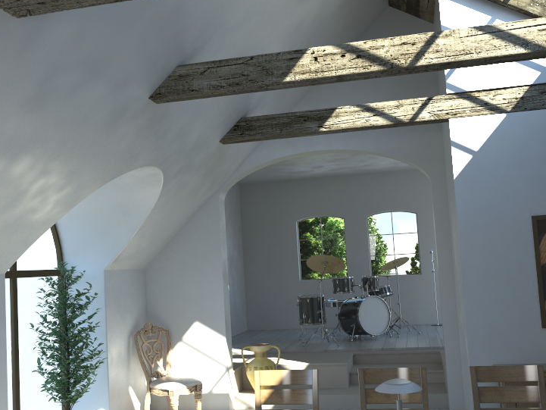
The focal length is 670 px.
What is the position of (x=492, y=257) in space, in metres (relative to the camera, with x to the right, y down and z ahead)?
(2.09, 0.50, 6.47)

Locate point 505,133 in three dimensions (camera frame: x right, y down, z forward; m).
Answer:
(2.23, -0.68, 6.53)

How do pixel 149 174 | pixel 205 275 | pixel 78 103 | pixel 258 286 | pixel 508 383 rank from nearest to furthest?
pixel 78 103 < pixel 508 383 < pixel 149 174 < pixel 205 275 < pixel 258 286

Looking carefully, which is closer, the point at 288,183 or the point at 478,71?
the point at 478,71

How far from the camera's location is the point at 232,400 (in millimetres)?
8319

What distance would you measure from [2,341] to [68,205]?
1.23 m

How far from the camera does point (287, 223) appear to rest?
13.4 metres

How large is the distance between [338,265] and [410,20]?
418 centimetres

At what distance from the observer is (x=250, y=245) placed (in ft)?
44.4

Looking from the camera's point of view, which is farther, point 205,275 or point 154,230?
point 205,275

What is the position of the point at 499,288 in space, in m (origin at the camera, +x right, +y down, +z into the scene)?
(2.14, 0.79, 6.43)

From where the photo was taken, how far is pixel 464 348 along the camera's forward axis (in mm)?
6948

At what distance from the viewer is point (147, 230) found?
24.5 ft

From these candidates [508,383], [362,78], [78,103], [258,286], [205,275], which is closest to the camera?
[78,103]

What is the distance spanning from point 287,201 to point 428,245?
2.85 meters

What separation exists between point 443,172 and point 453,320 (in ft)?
5.56

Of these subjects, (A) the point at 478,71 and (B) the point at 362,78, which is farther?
(A) the point at 478,71

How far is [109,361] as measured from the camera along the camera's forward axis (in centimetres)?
731

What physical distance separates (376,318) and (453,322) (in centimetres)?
308

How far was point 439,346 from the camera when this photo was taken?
31.0 feet

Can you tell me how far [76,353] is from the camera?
6.75 m

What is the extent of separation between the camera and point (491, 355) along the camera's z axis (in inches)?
252

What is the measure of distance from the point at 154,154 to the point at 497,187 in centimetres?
327
